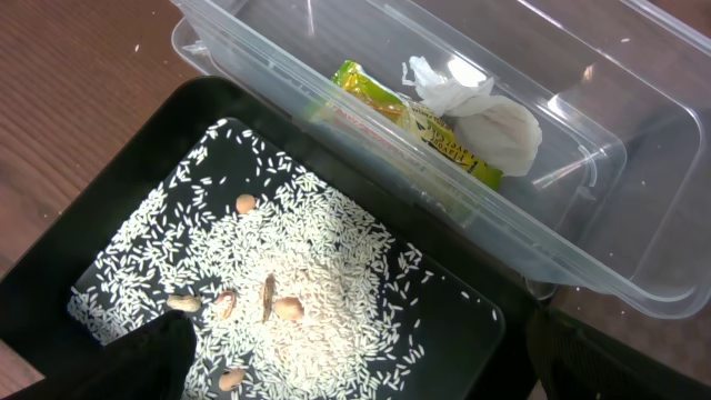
the black tray @ [40, 332] distance to camera (mm): 209
lateral correction for the black tray @ [40, 332] (mm): left by 185
up-down alignment to the black tray @ [40, 332], tool frame (mm): down by 89
